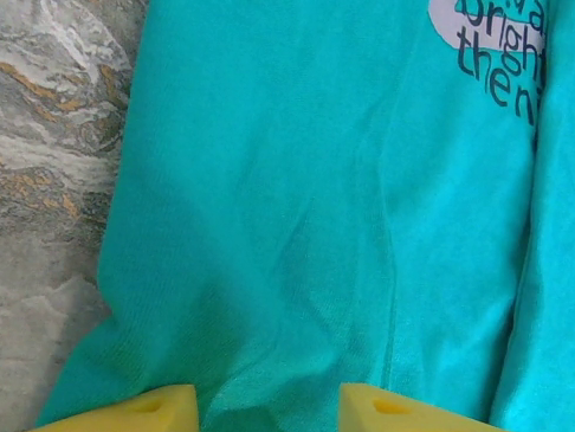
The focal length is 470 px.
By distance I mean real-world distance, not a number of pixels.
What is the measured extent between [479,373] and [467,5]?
0.122 metres

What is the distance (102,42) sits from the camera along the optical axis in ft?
0.291

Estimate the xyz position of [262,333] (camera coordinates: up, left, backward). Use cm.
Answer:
(-2.5, 0.6, -10.0)

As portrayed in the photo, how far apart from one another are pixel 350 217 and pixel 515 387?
84 mm

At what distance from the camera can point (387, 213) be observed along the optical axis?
130 millimetres

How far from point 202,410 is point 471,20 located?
15.0 centimetres

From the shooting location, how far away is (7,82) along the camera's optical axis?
0.078 metres

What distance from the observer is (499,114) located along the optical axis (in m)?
0.169

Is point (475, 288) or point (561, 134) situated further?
point (561, 134)

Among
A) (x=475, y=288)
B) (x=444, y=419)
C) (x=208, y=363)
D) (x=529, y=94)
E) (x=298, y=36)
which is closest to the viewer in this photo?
(x=444, y=419)

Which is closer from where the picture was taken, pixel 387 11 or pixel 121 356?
pixel 121 356

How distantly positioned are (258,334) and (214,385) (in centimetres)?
1.4

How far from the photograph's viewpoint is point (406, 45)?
140 mm

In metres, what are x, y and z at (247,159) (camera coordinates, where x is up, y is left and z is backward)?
(0.013, 0.009, -0.106)

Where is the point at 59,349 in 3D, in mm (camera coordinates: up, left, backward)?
(-24, 41, -80)

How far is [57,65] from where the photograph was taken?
0.083 meters

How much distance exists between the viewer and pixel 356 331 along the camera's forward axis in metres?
0.119

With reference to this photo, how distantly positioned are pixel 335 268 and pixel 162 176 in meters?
0.050

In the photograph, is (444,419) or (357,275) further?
(357,275)

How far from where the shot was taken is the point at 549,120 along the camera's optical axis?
18.4 cm

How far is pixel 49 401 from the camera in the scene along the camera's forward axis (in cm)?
7.7

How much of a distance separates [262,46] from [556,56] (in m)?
0.141

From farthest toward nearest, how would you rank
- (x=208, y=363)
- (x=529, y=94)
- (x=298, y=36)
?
(x=529, y=94) → (x=298, y=36) → (x=208, y=363)
